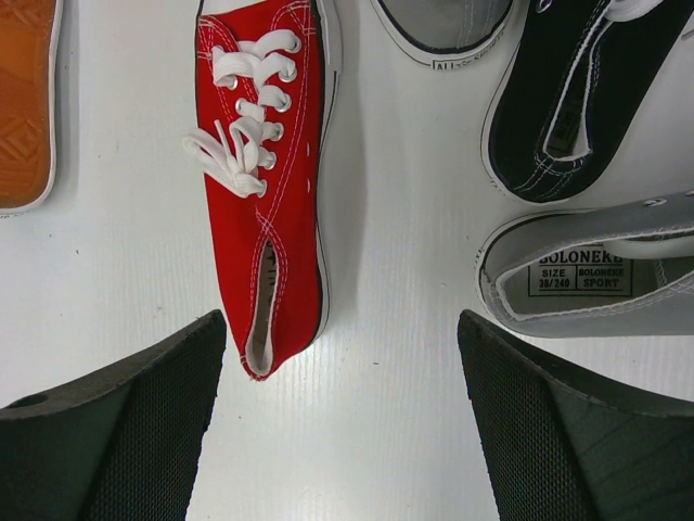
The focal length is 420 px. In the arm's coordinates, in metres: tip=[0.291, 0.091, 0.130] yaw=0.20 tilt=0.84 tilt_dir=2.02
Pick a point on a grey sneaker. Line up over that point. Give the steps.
Grey sneaker: pixel (608, 271)
Where the gripper would land: (391, 283)
Error right in the image ≈ 0.116 m
Error up in the image ≈ 0.011 m
Image right, in the arm's axes = (cos(yaw), sin(yaw)) = (cos(0.20), sin(0.20)) = (0.980, 0.199)
Image up, in the arm's axes = (-sin(yaw), cos(yaw)) = (-0.199, 0.980)
Move = error right × image right + error up × image up = 0.116 × (0.980, 0.199) + 0.011 × (-0.199, 0.980) = (0.111, 0.034) m
Target = tip + move = (0.291, 0.091) + (0.111, 0.034) = (0.402, 0.125) m
Length of the move = √(0.111² + 0.034²) = 0.116 m
Already lined up (within 0.02 m)? 0.116 ≥ 0.02, so no
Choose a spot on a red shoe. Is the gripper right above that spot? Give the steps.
Red shoe: pixel (268, 53)
Where the gripper would land: (391, 283)
Error right in the image ≈ -0.058 m
Error up in the image ≈ 0.125 m
Image right, in the arm's axes = (cos(yaw), sin(yaw)) = (cos(0.20), sin(0.20)) = (0.980, 0.199)
Image up, in the arm's axes = (-sin(yaw), cos(yaw)) = (-0.199, 0.980)
Move = error right × image right + error up × image up = -0.058 × (0.980, 0.199) + 0.125 × (-0.199, 0.980) = (-0.082, 0.111) m
Target = tip + move = (0.291, 0.091) + (-0.082, 0.111) = (0.209, 0.202) m
Length of the move = √((-0.082)² + 0.111²) = 0.138 m
Lined up (within 0.02 m)? 0.138 ≥ 0.02, so no
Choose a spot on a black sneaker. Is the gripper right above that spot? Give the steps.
Black sneaker: pixel (589, 59)
Where the gripper would land: (391, 283)
Error right in the image ≈ 0.092 m
Error up in the image ≈ 0.104 m
Image right, in the arm's axes = (cos(yaw), sin(yaw)) = (cos(0.20), sin(0.20)) = (0.980, 0.199)
Image up, in the arm's axes = (-sin(yaw), cos(yaw)) = (-0.199, 0.980)
Move = error right × image right + error up × image up = 0.092 × (0.980, 0.199) + 0.104 × (-0.199, 0.980) = (0.069, 0.120) m
Target = tip + move = (0.291, 0.091) + (0.069, 0.120) = (0.360, 0.211) m
Length of the move = √(0.069² + 0.120²) = 0.138 m
Lined up (within 0.02 m)? 0.138 ≥ 0.02, so no
